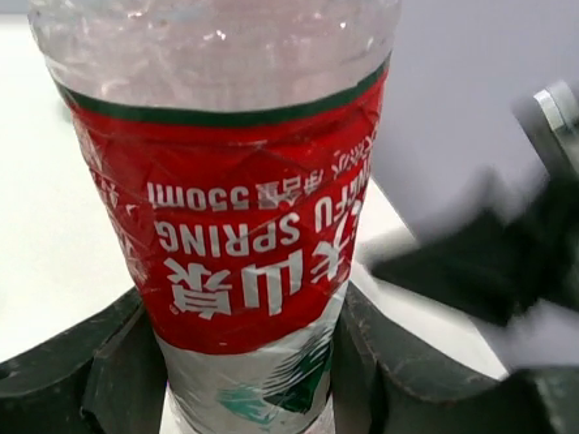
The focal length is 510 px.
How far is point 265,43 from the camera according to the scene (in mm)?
62

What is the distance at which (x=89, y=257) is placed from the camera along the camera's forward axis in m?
0.470

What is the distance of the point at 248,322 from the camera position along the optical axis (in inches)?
3.59

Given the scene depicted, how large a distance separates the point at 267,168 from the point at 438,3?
2.384 feet

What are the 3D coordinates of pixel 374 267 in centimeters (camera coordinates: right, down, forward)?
(5.0, 3.0, 30.5)

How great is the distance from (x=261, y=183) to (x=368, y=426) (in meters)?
0.043

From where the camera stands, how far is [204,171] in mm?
68

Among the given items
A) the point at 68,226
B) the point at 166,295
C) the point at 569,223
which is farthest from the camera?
the point at 68,226

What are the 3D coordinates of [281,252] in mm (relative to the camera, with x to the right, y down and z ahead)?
(-1, 6, 81)

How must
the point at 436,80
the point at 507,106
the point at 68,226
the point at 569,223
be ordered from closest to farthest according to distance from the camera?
the point at 569,223
the point at 68,226
the point at 507,106
the point at 436,80

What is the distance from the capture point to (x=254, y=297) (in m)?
0.087

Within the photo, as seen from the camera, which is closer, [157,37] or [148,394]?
[157,37]

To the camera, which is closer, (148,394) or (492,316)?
(148,394)

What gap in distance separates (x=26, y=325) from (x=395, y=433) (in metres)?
0.419

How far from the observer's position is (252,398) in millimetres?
109

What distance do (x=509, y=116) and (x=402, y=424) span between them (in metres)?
0.696

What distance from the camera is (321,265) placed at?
3.49 inches

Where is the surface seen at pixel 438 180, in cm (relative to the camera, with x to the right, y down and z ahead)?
(22.0, -5.4, 76.7)

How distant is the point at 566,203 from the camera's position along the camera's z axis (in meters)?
0.284

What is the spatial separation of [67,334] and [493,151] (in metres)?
0.698

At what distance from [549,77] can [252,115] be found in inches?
26.72

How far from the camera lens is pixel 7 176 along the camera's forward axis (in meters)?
0.467

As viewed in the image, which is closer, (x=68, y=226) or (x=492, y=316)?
(x=492, y=316)
